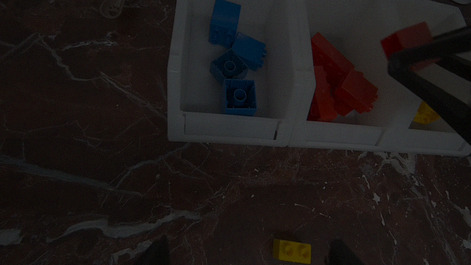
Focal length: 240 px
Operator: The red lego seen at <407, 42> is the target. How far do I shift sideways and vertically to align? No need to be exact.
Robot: 12 centimeters to the right / 5 centimeters up.
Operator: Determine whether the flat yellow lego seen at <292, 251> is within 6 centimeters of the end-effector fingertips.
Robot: No.
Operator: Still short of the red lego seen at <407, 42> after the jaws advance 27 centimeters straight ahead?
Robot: No.
